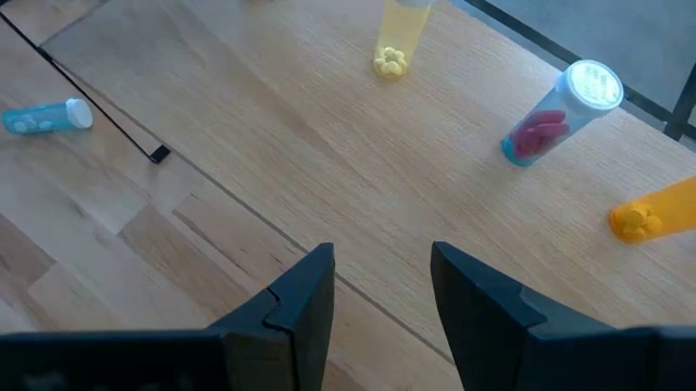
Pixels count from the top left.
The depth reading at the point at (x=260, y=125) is 197mm.
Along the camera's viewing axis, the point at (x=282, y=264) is 318mm out.
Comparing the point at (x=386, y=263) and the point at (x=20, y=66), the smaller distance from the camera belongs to the point at (x=386, y=263).
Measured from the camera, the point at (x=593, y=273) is 186mm away.
